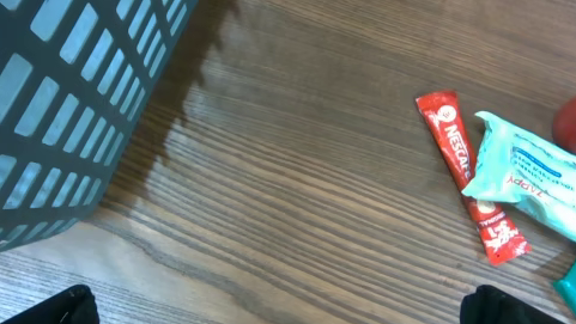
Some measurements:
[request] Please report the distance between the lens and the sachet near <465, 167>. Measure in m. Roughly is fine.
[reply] 0.33
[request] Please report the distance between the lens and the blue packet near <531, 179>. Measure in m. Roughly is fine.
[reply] 0.31
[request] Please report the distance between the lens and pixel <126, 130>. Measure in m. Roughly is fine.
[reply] 0.29
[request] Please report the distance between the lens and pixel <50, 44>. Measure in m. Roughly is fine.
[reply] 0.16
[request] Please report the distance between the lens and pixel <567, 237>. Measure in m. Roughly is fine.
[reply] 0.34
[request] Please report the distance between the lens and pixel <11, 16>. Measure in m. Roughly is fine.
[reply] 0.14
